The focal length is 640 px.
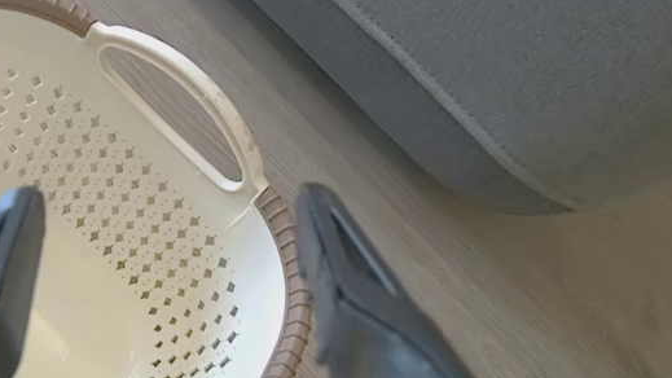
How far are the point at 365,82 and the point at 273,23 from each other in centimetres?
12.7

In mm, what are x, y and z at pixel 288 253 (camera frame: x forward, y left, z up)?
(290, 23, -29)

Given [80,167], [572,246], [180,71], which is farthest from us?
[572,246]

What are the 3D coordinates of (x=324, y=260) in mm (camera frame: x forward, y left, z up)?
(94, 2, -10)

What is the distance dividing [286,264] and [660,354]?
1.720ft

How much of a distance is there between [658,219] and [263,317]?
0.62 meters

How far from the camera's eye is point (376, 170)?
580mm

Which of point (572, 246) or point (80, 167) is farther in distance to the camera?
point (572, 246)

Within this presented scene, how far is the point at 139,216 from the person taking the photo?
1.148ft

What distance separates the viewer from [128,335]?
1.230 feet

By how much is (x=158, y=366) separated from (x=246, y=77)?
268mm

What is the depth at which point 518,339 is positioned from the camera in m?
0.59

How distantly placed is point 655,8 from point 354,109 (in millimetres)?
265

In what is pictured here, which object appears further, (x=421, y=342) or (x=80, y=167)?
(x=80, y=167)

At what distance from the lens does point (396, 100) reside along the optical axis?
501 mm

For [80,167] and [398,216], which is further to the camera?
[398,216]

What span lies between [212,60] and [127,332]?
0.818 ft

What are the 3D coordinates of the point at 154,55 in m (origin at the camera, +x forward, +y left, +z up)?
(0.278, 0.083, 0.062)

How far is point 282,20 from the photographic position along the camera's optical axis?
20.36 inches

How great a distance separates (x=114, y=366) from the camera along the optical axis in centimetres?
36.4

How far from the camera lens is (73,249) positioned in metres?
0.38

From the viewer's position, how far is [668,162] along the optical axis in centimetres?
46.3

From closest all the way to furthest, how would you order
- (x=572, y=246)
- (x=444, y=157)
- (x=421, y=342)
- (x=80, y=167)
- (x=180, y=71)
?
(x=421, y=342) < (x=180, y=71) < (x=80, y=167) < (x=444, y=157) < (x=572, y=246)
